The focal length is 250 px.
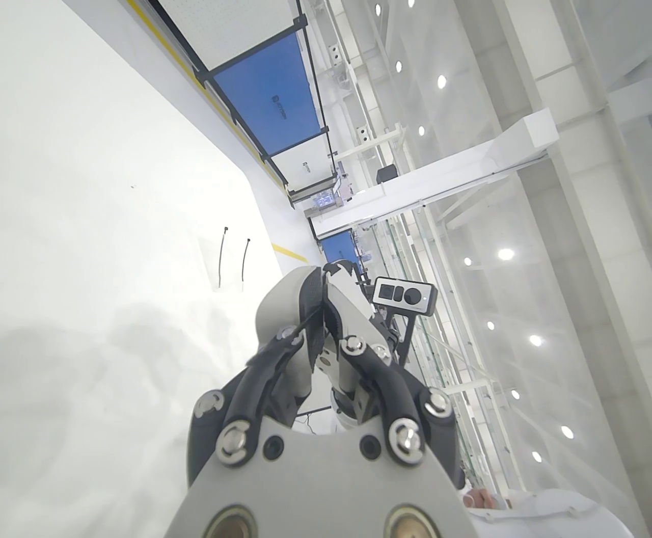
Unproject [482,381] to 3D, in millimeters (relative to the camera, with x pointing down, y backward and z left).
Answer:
(1808, -4206, -2956)

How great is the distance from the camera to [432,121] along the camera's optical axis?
11.630ft

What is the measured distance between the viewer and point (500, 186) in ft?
9.36

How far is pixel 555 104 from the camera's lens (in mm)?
1895

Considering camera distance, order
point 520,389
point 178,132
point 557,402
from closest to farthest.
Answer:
point 178,132 → point 557,402 → point 520,389

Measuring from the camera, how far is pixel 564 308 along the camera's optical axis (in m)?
2.49

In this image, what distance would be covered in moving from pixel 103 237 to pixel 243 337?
0.26 metres

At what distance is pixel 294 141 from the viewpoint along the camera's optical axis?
2.74 m

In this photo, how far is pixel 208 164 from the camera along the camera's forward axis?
48.7 cm

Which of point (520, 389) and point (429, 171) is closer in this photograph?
point (429, 171)

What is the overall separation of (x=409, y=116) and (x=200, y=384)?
5125 millimetres

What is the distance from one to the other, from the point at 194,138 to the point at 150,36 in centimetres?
166.4

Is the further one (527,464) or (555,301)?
(527,464)

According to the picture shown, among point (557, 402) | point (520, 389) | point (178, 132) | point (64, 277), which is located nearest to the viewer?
point (64, 277)

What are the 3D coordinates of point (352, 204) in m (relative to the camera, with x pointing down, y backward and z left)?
(-1.076, -3.347, -0.484)

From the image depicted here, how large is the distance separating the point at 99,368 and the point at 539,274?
12.214ft

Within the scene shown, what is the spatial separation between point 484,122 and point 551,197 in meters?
1.13

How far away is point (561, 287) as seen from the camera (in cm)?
247.4

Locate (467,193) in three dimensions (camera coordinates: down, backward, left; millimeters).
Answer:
(-1277, -3420, -2175)

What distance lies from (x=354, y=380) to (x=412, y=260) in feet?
17.78

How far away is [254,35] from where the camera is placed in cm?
154.0

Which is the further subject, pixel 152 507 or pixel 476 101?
pixel 476 101

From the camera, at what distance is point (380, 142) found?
13.558ft
